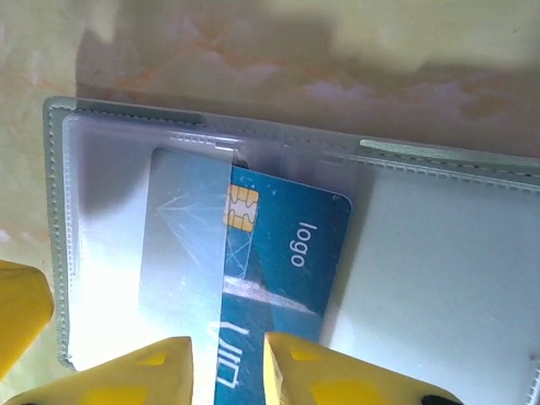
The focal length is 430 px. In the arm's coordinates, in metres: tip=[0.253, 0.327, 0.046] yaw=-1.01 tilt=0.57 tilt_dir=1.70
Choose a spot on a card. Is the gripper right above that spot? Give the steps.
Card: at (289, 287)
Where the gripper would land: (269, 313)
Gap right in the picture ≈ 0.005 m
Gap up in the picture ≈ 0.008 m
Picture right, in the arm's axes = (cos(yaw), sin(yaw)) = (cos(-1.01), sin(-1.01)) = (0.532, -0.847)
Picture up, in the arm's axes = (-sin(yaw), cos(yaw)) = (0.847, 0.532)
Move = gap right × picture right + gap up × picture up = 0.005 × (0.532, -0.847) + 0.008 × (0.847, 0.532) = (0.009, 0.000) m
New position = tip + move = (0.253, 0.327) + (0.009, 0.000) = (0.262, 0.327) m
Distance to move = √(0.009² + 0.000²) = 0.009 m
Lined up (within 0.02 m)? 0.009 < 0.02, so yes
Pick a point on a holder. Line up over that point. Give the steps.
Holder: at (459, 276)
Where the gripper would land: (269, 313)
Gap right in the picture ≈ 0.042 m
Gap up in the picture ≈ 0.016 m
Picture right, in the arm's axes = (cos(yaw), sin(yaw)) = (cos(-1.01), sin(-1.01)) = (0.532, -0.847)
Picture up, in the arm's axes = (-sin(yaw), cos(yaw)) = (0.847, 0.532)
Move = gap right × picture right + gap up × picture up = 0.042 × (0.532, -0.847) + 0.016 × (0.847, 0.532) = (0.036, -0.027) m
New position = tip + move = (0.253, 0.327) + (0.036, -0.027) = (0.289, 0.300) m
Distance to move = √(0.036² + (-0.027)²) = 0.045 m
Lined up to begin with (within 0.02 m)? 0.045 ≥ 0.02, so no
